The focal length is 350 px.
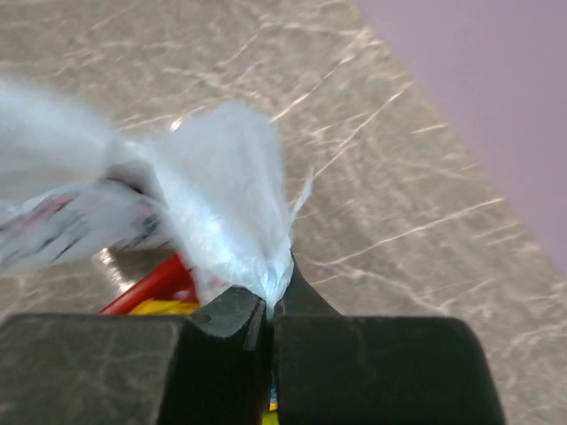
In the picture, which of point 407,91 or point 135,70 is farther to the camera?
point 407,91

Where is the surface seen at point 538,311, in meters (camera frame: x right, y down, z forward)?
(0.380, 0.154, 0.528)

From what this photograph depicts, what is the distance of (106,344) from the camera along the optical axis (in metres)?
0.03

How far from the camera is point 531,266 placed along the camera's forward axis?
54.0cm

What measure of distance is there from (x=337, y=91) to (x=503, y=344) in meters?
0.46

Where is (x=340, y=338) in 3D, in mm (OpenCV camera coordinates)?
(5, 12, 32)

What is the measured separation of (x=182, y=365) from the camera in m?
0.03

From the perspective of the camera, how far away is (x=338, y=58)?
575 millimetres

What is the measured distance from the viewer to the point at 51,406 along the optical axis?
0.095ft

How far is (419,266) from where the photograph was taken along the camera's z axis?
520 millimetres

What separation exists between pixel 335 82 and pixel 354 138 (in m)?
0.10

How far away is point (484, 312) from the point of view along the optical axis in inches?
20.36

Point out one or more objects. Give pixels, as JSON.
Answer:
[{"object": "film", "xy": [221, 194]}]

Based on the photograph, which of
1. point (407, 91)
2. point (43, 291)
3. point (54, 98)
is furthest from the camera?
point (407, 91)

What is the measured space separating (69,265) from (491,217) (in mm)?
626

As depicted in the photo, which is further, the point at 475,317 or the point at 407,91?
the point at 407,91

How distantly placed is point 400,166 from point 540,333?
329mm

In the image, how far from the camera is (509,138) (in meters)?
0.49
